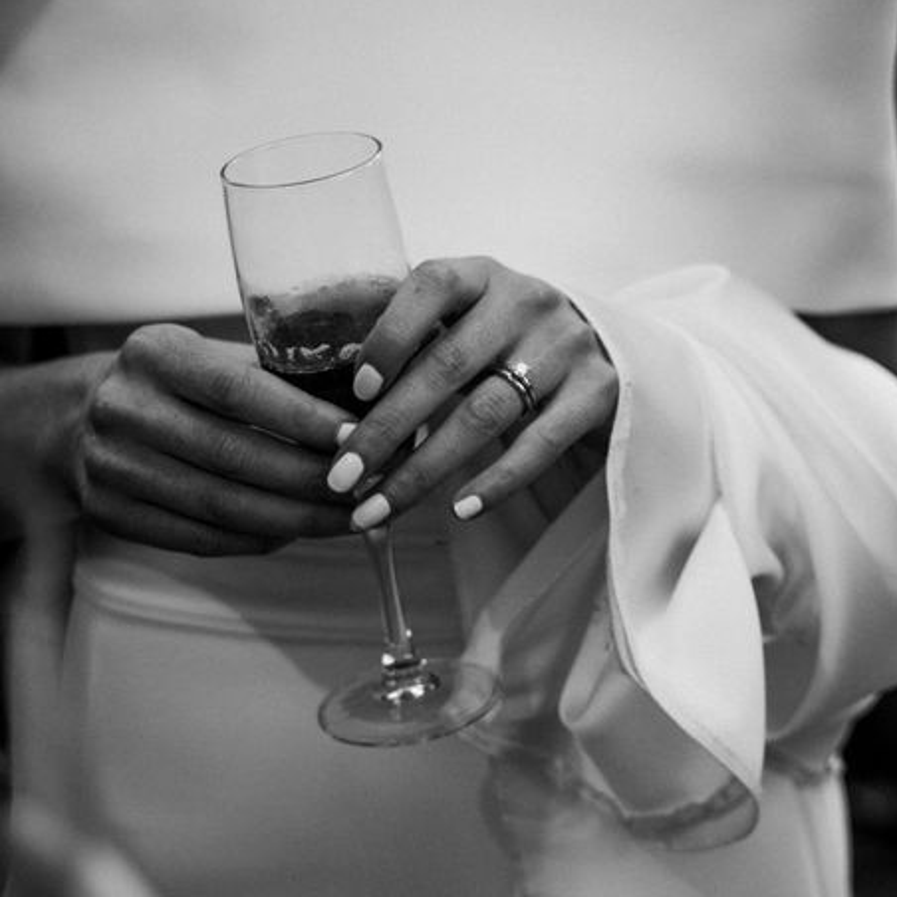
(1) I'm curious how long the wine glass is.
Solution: 20.4 centimeters
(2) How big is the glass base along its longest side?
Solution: 6.4 centimeters
